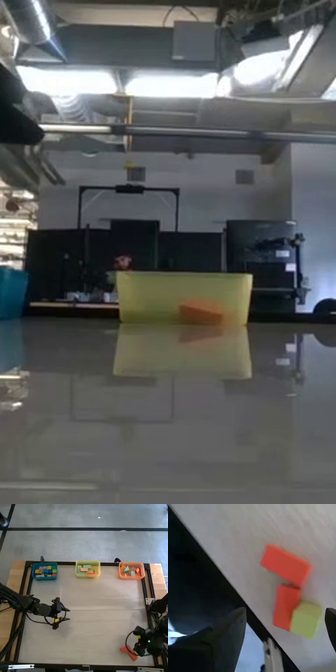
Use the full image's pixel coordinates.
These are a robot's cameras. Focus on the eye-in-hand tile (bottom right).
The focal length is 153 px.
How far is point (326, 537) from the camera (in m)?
0.17
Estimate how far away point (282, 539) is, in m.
0.20
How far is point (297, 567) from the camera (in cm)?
18.3
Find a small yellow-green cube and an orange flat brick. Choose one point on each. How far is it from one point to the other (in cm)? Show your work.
Small yellow-green cube: at (305, 620), depth ≈ 18.0 cm
Orange flat brick: at (285, 565), depth ≈ 18.9 cm
Difference in the image plane ≈ 7.0 cm
Depth difference = 18.9 - 18.0 = 0.9 cm
Distance = sqrt(difference in the image plane^2 + depth difference^2) = sqrt(7.0^2 + 0.9^2) = 7.1 cm
